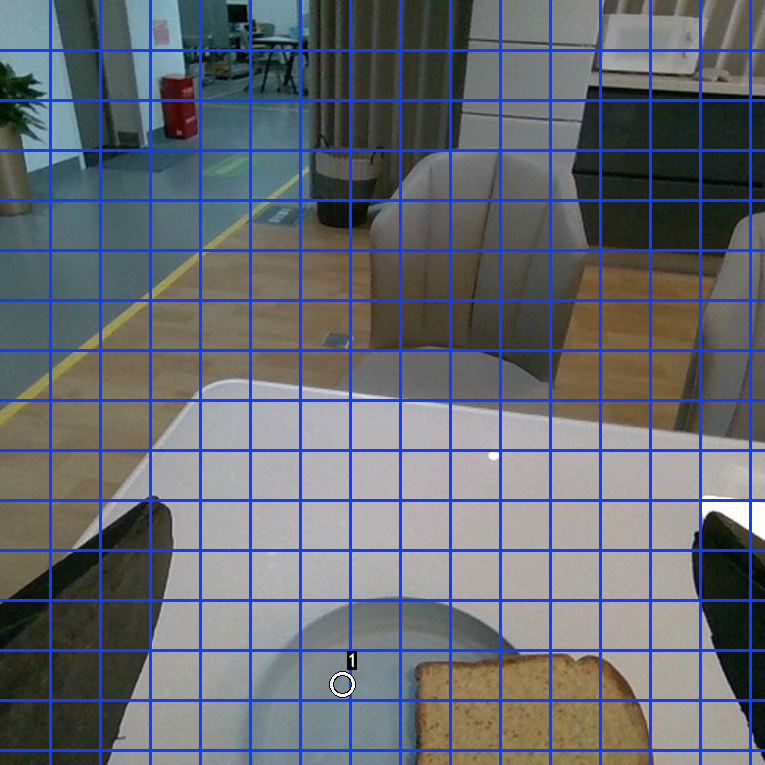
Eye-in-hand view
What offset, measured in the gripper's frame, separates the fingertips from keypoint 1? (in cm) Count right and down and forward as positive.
[-3.0, 34.1, 21.2]
